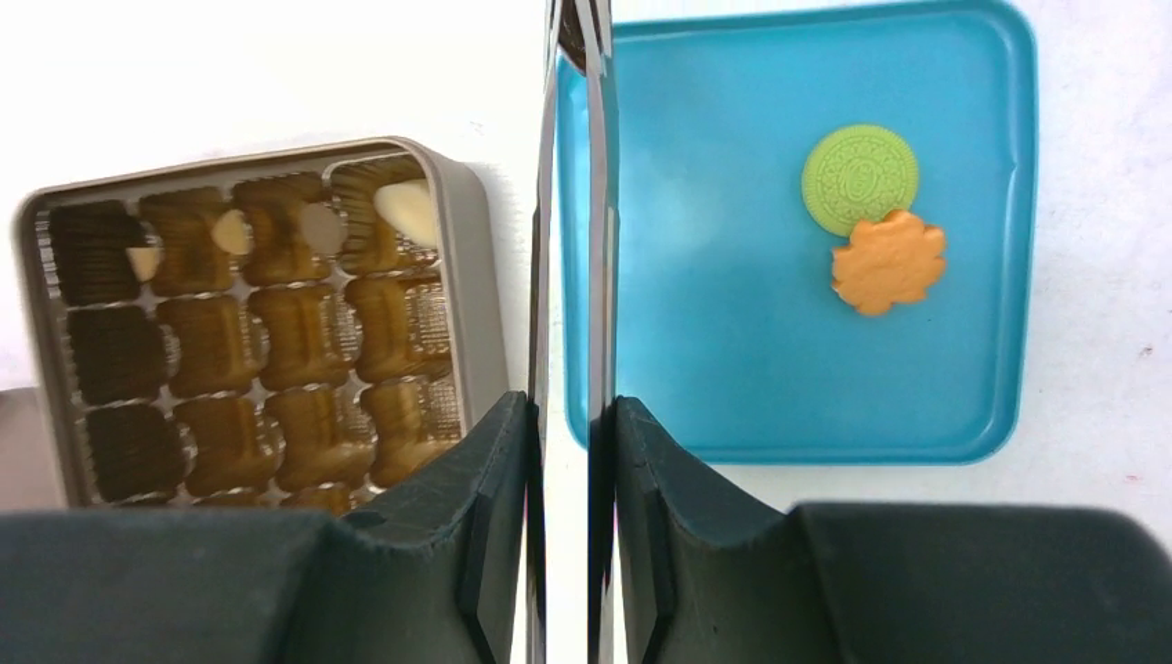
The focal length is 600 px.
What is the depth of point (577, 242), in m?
0.265
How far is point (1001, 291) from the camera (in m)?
0.243
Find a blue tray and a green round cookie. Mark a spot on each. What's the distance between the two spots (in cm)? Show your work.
Blue tray: pixel (778, 379), depth ≈ 25.9 cm
Green round cookie: pixel (860, 173), depth ≈ 23.6 cm
Gap in the image plane ≈ 8.7 cm
Depth gap = 25.9 - 23.6 = 2.3 cm
Straight-line distance = sqrt(gap in the image plane^2 + depth gap^2) = sqrt(8.7^2 + 2.3^2) = 9.0 cm
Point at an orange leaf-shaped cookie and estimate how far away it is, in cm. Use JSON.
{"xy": [889, 263], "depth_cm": 23.1}
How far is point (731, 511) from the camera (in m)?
0.076
